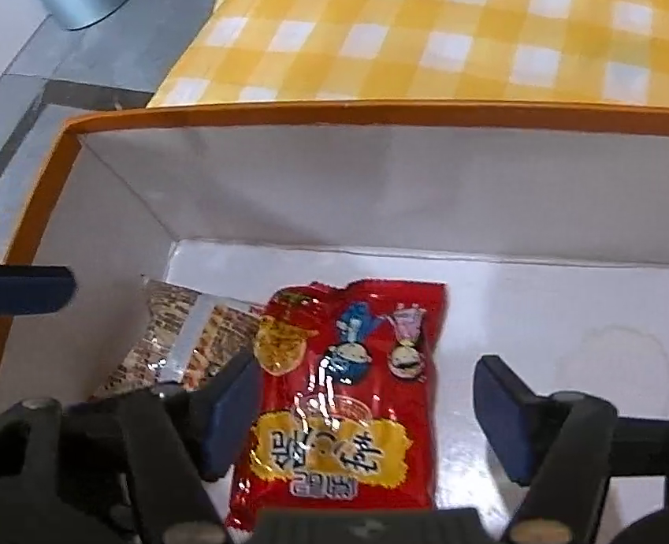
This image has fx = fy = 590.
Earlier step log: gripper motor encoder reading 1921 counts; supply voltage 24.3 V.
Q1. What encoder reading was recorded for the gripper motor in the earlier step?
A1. 1921 counts

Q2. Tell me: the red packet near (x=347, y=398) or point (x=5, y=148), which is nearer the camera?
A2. The red packet near (x=347, y=398)

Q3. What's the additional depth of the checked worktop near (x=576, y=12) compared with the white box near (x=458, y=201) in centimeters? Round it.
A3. 10cm

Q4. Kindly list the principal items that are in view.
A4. Red packet, brown packet, open box, checked cloth, gripper

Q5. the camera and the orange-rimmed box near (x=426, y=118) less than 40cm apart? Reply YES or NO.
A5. YES

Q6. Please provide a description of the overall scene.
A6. A robotic gripper is positioned over an open box with a white interior and an orange-brown rim, which holds two packets, one red and one brown. A yellow and white checked cloth lies beyond the box, and a grey tiled floor is visible at the upper left.

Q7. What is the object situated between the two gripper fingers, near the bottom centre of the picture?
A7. It is a shiny red snack packet with a yellow label and cartoon figures.

